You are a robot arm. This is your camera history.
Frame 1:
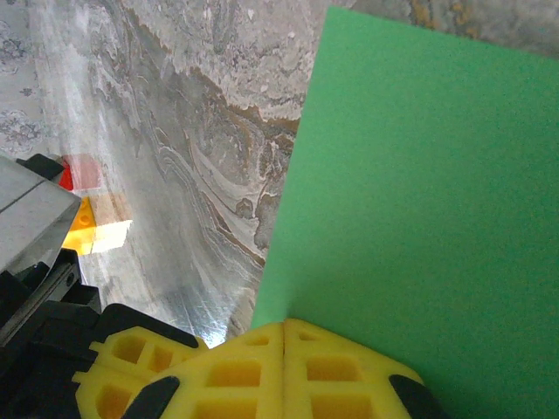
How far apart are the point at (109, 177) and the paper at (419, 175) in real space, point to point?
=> Somewhere around 9.1 inches.
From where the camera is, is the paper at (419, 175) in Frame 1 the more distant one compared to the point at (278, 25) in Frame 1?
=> No.
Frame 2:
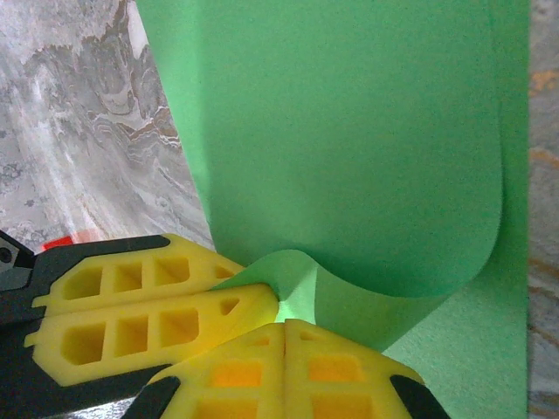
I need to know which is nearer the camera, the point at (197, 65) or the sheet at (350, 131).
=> Closer: the sheet at (350, 131)
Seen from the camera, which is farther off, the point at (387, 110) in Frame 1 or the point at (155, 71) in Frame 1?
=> It would be the point at (155, 71) in Frame 1.
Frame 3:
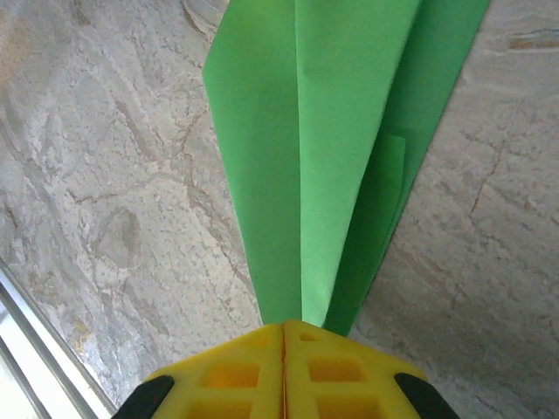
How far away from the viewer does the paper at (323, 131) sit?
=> 4.3 inches, roughly.
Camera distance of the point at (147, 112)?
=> It's roughly 6.4 inches from the lens.
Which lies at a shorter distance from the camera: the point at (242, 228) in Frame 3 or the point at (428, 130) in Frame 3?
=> It's the point at (428, 130) in Frame 3.
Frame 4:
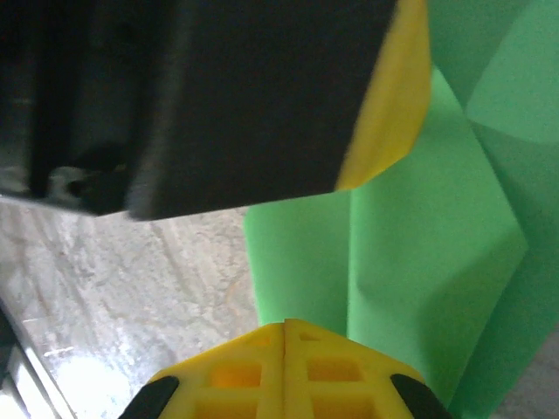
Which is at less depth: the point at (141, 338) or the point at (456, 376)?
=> Looks like the point at (456, 376).
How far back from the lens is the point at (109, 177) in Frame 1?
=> Roughly 9.4 inches.
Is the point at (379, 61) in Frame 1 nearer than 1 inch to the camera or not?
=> No.
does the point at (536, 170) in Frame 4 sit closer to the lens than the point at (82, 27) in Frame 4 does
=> No.
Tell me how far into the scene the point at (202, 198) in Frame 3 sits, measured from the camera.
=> Depth: 5.6 inches.
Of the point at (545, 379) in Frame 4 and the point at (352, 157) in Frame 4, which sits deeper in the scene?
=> It's the point at (545, 379) in Frame 4.
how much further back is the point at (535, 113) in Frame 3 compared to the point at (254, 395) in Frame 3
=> Close to 1.1 inches.
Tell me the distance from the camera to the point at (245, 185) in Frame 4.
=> About 2.3 inches from the camera.
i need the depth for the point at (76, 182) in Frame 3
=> Depth: 7.5 inches.
